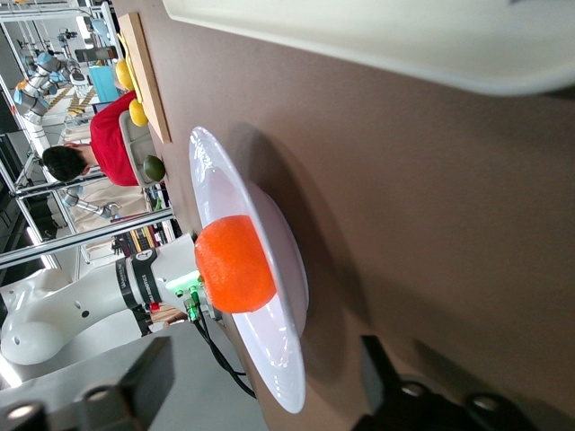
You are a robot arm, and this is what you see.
Compute the lateral displacement of the orange at (230, 258) from the center of the fingertips. A rough figure will do.
Answer: Left 0.03 metres.
How far should the end effector advance along its axis to be level with the plate at (270, 331)? A rough figure will do.
Answer: 0.12 metres.
Camera distance of the orange at (230, 258)? A rough figure will do.
Answer: 0.23 metres.
